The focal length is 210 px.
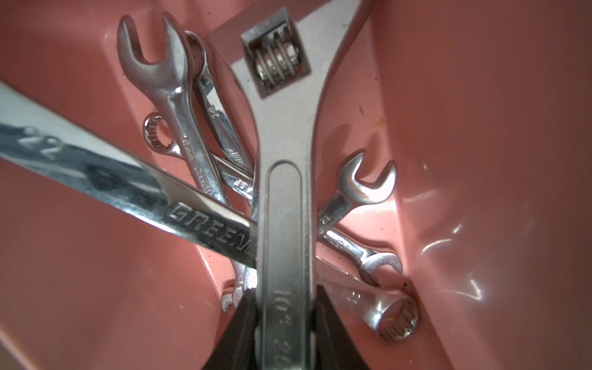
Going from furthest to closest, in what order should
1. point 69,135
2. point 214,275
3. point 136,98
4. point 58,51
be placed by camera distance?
1. point 214,275
2. point 136,98
3. point 58,51
4. point 69,135

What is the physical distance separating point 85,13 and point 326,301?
6.26 inches

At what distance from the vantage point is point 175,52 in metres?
0.09

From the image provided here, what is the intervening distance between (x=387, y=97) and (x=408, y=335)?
0.440ft

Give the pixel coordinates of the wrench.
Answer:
(284, 192)

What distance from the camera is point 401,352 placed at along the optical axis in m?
0.13

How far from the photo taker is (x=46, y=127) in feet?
0.20

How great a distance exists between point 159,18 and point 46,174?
84 mm

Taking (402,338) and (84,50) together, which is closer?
(84,50)

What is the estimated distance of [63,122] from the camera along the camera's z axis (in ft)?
0.21

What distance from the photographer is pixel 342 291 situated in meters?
0.12

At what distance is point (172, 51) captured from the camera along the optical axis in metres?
0.09

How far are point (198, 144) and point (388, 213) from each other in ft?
0.37

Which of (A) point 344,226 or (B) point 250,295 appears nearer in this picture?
(B) point 250,295

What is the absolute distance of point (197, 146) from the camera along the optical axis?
0.11 metres

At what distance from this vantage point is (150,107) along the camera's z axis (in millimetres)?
118

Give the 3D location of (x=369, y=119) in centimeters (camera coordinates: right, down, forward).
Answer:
(4.3, -3.1, 10.9)

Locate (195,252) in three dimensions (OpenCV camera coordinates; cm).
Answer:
(-6.5, 4.5, 14.4)

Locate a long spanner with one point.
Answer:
(127, 182)
